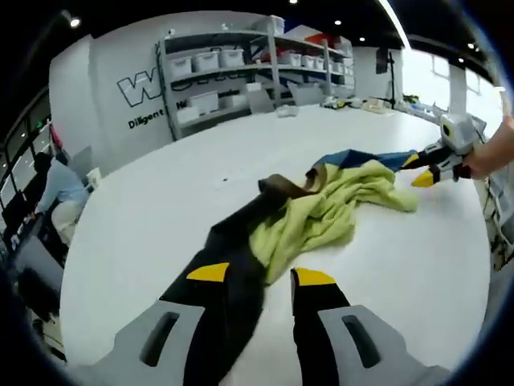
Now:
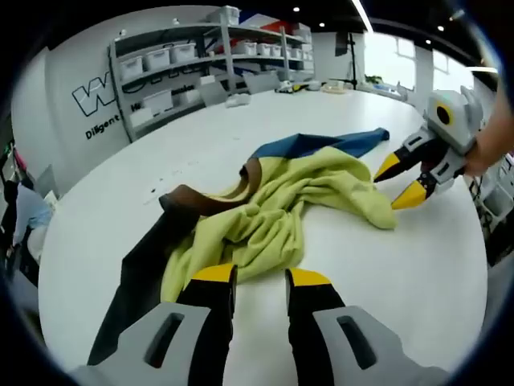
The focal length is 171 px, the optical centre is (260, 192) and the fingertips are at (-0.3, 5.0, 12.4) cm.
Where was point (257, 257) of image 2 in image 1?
[328, 228]
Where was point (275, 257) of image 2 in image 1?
[340, 230]
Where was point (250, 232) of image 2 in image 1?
[325, 212]
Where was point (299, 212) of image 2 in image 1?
[353, 206]
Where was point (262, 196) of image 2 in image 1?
[327, 192]
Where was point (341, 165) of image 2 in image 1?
[381, 174]
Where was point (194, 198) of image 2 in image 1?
[285, 185]
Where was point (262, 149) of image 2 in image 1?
[325, 158]
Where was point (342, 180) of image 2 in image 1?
[382, 185]
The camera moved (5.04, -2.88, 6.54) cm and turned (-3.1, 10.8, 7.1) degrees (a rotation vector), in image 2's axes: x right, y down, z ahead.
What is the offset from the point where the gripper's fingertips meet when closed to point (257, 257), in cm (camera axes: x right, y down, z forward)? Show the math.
Match in image 1: (328, 228)
Lens distortion: small
With the camera's turn undone = (328, 228) rotated by (3.1, -10.8, -7.1) degrees = (296, 211)
Parallax in y = 211 - 257 = -46 px
Pixels from centre = 211 - 192 = 19 px
Depth = (focal length * move down - pixels from centre * move ahead) / parallax = (171 * (-2.88) - 19 * 6.54) / (-46) = (-492.48 - 124.26) / (-46) = -616.74 / (-46) = 13.4 cm
Right of the camera ~ -0.3 cm
Down from the camera ~ 5.4 cm
From the fingertips = (right, down, depth) - fingertips = (-0.3, 5.4, 13.4) - (-0.3, 5.0, 12.4) = (0.0, 0.4, 1.0) cm
Would closing now pinch that exact spot? maybe
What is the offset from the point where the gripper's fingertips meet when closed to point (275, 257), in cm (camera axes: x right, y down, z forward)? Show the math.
Match in image 1: (340, 230)
Lens distortion: small
With the camera's turn undone = (340, 230) rotated by (3.1, -10.8, -7.1) degrees = (306, 211)
Parallax in y = 211 - 257 = -46 px
Pixels from centre = 211 - 192 = 19 px
Depth = (focal length * move down - pixels from centre * move ahead) / parallax = (171 * (-2.88) - 19 * 6.54) / (-46) = (-492.48 - 124.26) / (-46) = -616.74 / (-46) = 13.4 cm
Right of the camera ~ 1.2 cm
Down from the camera ~ 5.4 cm
From the fingertips = (right, down, depth) - fingertips = (1.2, 5.4, 13.4) - (-0.3, 5.0, 12.4) = (1.5, 0.4, 1.0) cm
Would closing now pinch that exact spot? maybe
